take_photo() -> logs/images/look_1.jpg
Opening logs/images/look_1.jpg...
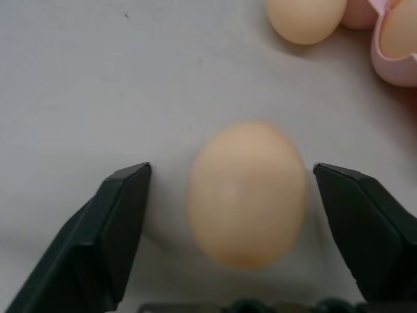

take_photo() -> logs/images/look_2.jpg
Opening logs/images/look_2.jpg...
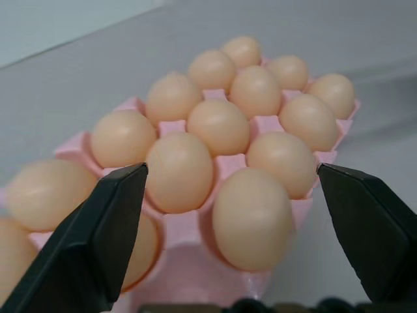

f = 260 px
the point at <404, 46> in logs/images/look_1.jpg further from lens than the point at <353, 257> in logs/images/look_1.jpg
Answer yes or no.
Yes
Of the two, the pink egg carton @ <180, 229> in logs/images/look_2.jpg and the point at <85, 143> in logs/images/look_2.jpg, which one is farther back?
The point at <85, 143> in logs/images/look_2.jpg, it's more distant.
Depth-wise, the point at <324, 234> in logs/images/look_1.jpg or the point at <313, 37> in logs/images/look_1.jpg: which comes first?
The point at <324, 234> in logs/images/look_1.jpg.
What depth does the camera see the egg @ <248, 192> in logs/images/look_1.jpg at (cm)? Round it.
Depth: 8 cm.
